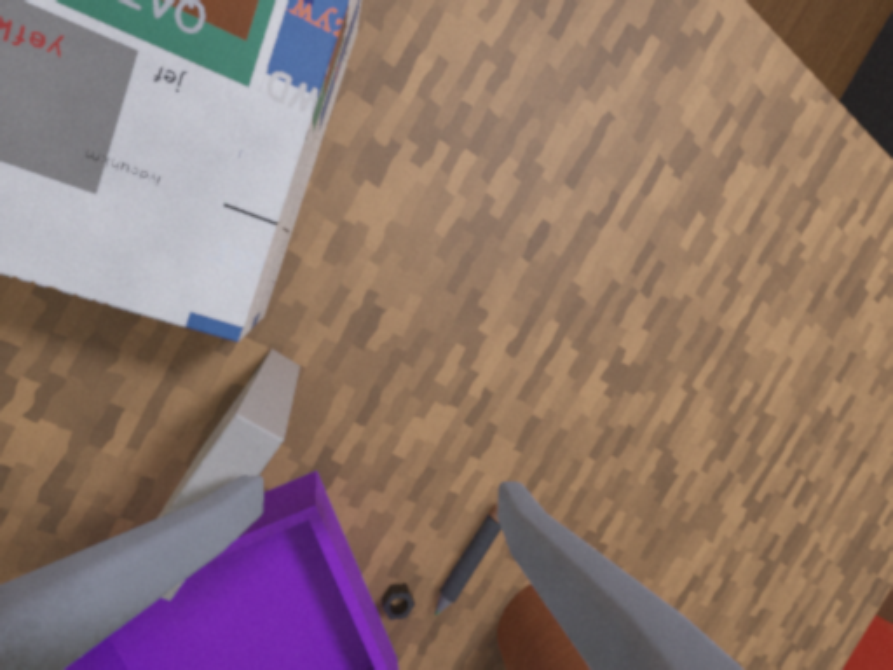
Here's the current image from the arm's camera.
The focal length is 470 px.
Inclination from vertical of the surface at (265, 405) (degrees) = 0
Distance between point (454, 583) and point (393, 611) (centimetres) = 4.5
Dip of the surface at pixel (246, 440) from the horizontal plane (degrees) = 0
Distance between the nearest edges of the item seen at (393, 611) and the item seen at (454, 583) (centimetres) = 1.7
